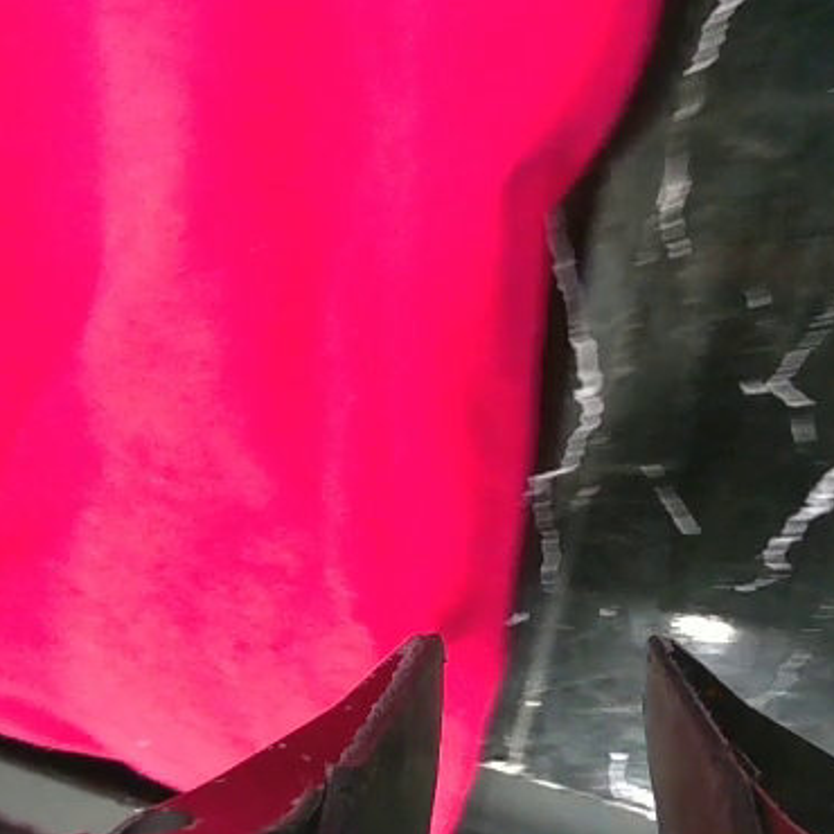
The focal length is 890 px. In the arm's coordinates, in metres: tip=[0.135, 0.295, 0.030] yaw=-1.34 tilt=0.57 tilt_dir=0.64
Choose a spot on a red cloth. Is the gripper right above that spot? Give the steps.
Red cloth: pixel (194, 260)
Going straight down, the gripper lands at: (566, 609)
Gap right in the picture ≈ -0.061 m
Gap up in the picture ≈ 0.065 m
Picture right, in the arm's axes = (cos(yaw), sin(yaw)) = (cos(-1.34), sin(-1.34)) = (0.229, -0.973)
Picture up, in the arm's axes = (-sin(yaw), cos(yaw)) = (0.973, 0.229)
Move = gap right · picture right + gap up · picture up = -0.061 · (0.229, -0.973) + 0.065 · (0.973, 0.229) = (0.049, 0.074) m
Target = tip + move = (0.135, 0.295) + (0.049, 0.074) = (0.184, 0.369) m
Distance to move = √(0.049² + 0.074²) = 0.089 m
Lined up (within 0.02 m)? 0.089 ≥ 0.02, so no
